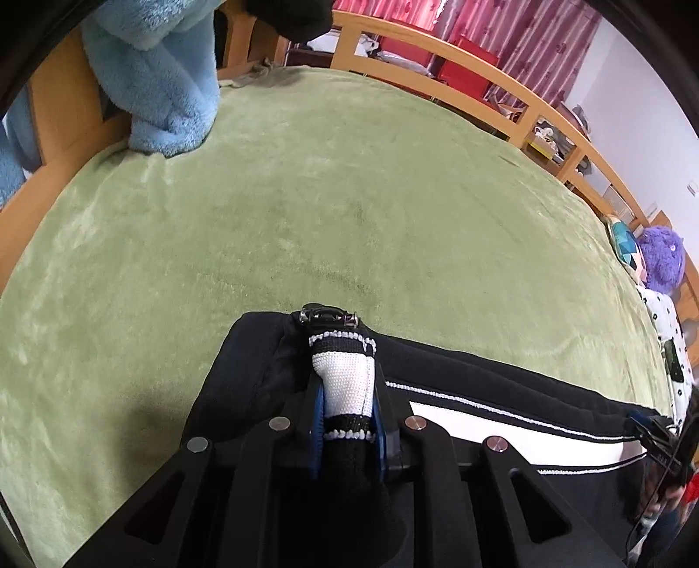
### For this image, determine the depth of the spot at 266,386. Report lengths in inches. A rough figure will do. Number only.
5

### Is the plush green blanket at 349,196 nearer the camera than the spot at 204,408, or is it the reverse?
spot at 204,408

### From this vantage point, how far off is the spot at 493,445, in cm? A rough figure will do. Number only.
6

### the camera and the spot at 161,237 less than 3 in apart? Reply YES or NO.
NO

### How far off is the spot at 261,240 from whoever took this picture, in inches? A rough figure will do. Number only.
8

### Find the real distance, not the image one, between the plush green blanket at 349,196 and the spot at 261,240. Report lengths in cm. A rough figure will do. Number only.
12

